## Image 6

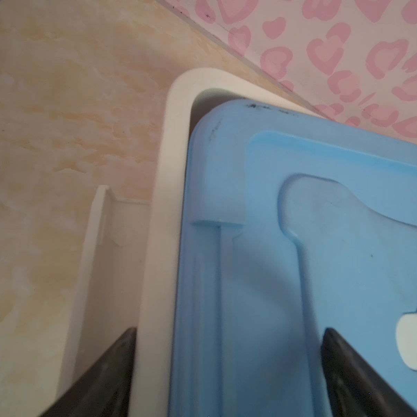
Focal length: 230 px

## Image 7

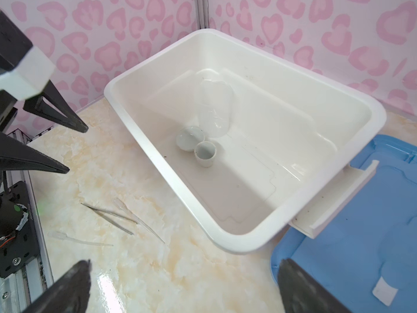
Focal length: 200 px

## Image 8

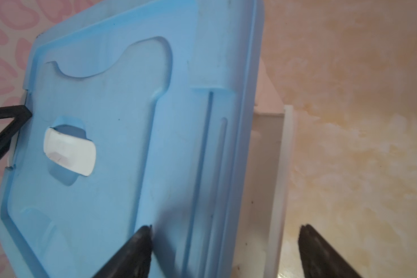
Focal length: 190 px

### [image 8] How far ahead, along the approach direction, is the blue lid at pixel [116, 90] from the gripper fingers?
2.6 inches or so.

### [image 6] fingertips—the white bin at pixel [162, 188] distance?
2.6 inches away.

